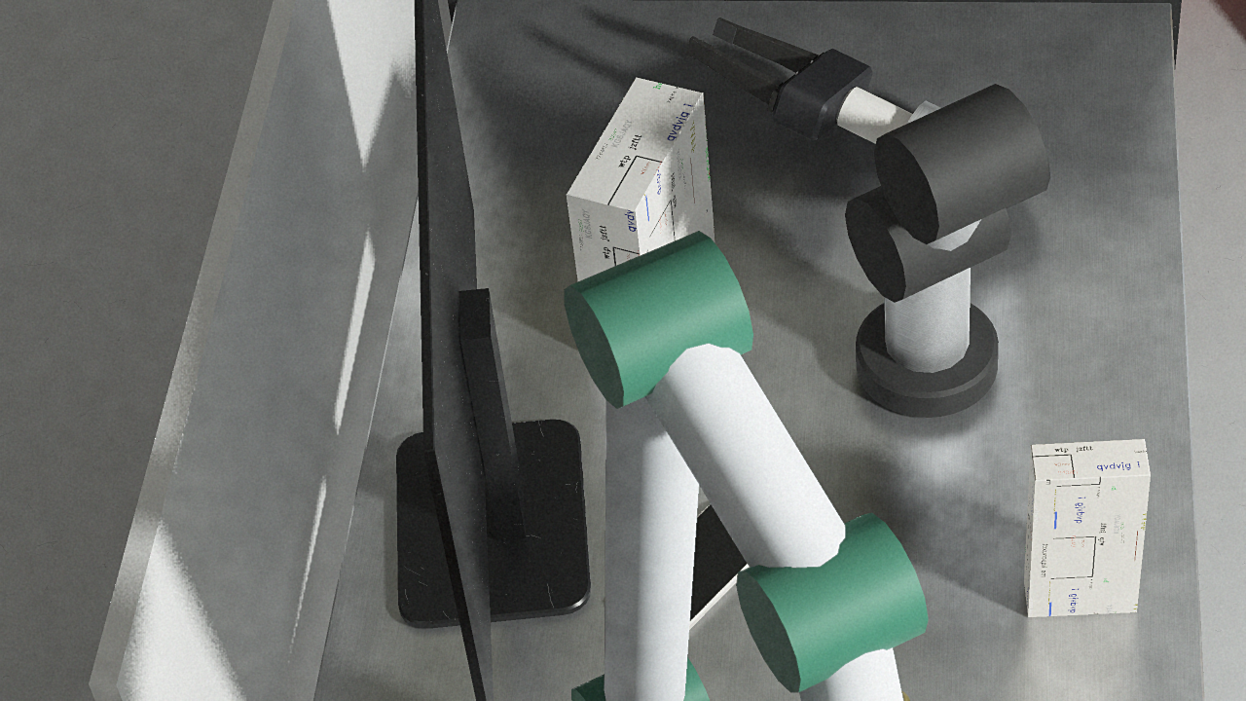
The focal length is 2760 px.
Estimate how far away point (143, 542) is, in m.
2.018
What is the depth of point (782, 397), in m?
2.558
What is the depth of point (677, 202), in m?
2.531
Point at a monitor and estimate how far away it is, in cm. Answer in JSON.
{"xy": [475, 425], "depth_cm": 235.0}
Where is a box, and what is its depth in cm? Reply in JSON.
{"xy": [1085, 527], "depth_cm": 227.8}
